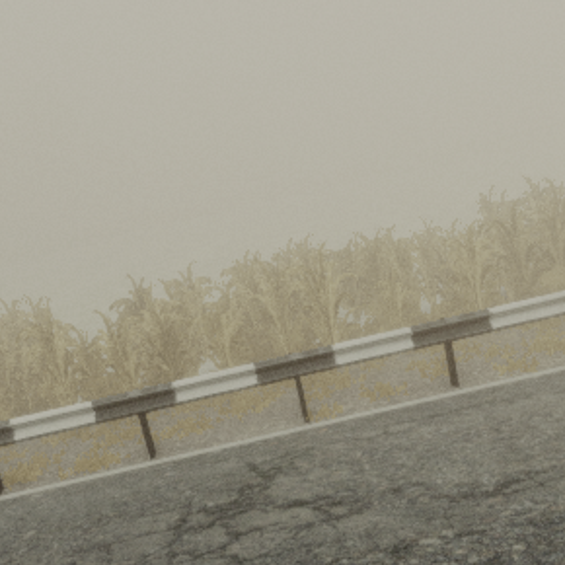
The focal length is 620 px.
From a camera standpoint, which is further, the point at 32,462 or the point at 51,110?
the point at 51,110

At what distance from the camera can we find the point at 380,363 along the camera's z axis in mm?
9702

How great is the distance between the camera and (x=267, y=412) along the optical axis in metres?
8.74

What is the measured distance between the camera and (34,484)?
7.90 meters

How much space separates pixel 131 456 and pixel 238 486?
241 cm

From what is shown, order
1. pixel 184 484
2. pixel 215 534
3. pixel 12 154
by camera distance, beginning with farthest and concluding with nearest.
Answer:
pixel 12 154 → pixel 184 484 → pixel 215 534

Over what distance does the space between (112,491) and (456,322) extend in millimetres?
4545

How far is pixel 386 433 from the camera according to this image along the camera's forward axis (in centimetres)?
686

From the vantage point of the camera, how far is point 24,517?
6.66 m

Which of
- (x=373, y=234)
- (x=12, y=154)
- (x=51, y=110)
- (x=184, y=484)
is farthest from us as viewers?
(x=51, y=110)

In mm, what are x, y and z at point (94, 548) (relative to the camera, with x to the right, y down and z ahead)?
(-1750, 2473, 5667)

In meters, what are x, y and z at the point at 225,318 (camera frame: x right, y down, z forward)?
(-0.93, 0.59, 9.85)

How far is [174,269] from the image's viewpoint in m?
31.2

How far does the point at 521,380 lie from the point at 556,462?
7.25 ft

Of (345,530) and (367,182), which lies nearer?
(345,530)

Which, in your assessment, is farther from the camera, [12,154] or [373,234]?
[12,154]

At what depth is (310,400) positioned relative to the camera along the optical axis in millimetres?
8775

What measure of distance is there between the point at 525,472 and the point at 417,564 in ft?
4.94

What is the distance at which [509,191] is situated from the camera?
31.9m

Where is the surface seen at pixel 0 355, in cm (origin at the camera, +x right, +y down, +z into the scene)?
(-512, 135, 1117)
